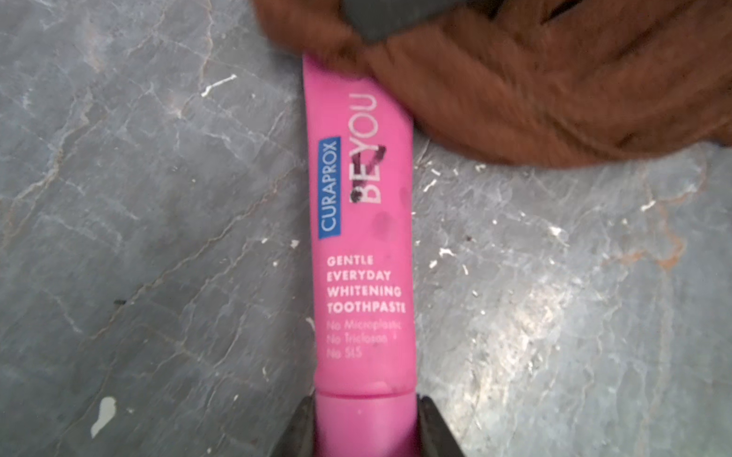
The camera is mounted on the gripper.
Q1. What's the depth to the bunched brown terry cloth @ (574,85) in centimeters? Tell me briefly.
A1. About 12.0 cm from the camera.

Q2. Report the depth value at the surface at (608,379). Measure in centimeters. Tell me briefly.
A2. Around 10.8 cm.

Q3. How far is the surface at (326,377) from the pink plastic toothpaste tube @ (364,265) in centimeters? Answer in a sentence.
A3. I'd say 2.8 cm.

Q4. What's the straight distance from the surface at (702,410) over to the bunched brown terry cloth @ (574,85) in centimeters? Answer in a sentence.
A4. They're about 11.5 cm apart.

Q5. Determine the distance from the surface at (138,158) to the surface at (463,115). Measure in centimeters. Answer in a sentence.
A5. I get 12.2 cm.

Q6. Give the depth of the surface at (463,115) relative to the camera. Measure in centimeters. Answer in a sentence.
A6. It's 11.0 cm away.

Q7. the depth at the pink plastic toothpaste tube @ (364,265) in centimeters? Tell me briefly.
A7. Somewhere near 8.6 cm.

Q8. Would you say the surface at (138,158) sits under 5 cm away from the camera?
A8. Nope

